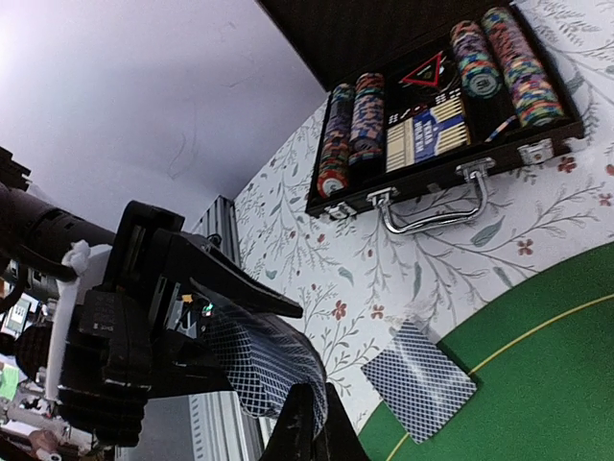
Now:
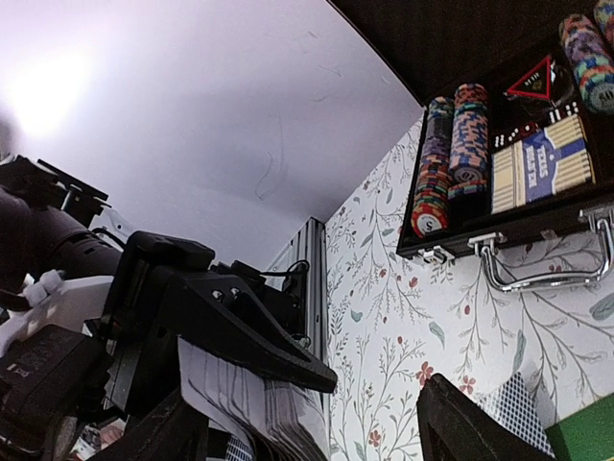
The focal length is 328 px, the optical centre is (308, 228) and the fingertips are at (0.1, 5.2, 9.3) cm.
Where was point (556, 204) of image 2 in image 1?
[439, 161]
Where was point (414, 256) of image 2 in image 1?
[321, 215]
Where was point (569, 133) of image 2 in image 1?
[450, 111]
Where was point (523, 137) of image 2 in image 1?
[413, 115]
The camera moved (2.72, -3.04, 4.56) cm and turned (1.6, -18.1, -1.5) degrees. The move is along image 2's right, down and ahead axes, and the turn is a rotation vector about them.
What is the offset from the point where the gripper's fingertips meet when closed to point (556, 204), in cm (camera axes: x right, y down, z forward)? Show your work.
Same point in image 1: (439, 161)
Lens distortion: noticeable, but triangulation still works here
Without the rotation = (439, 161) rotated by (-1.6, 18.1, 1.5) degrees = (583, 163)
Disparity in y = 163 − 204 = -41 px
Pixels from centre = 163 − 228 = -65 px
Depth = (focal length × move down − pixels from centre × move ahead) ÷ disparity = (328 × (-3.04) − (-65) × 4.56) ÷ (-41) = (-997.12 − (-296.4)) ÷ (-41) = -700.72 ÷ (-41) = 17.1 cm
Right of the camera ≈ 16.2 cm
Down from the camera ≈ -1.6 cm
Offset = (right, down, depth) − fingertips = (16.2, -1.6, 17.1) − (0.1, 5.2, 9.3) = (16.1, -6.8, 7.8) cm
Is that point where the fingertips would close? no
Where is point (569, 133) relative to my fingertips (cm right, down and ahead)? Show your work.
Same point in image 1: (450, 111)
Lens distortion: too large to triangulate
Depth by eye ≈ 18.1 cm
Right of the camera ≈ 19.2 cm
Down from the camera ≈ -7.0 cm
Offset = (right, down, depth) − fingertips = (19.2, -7.0, 18.1) − (0.1, 5.2, 9.3) = (19.1, -12.2, 8.8) cm
Is that point where the fingertips would close? no
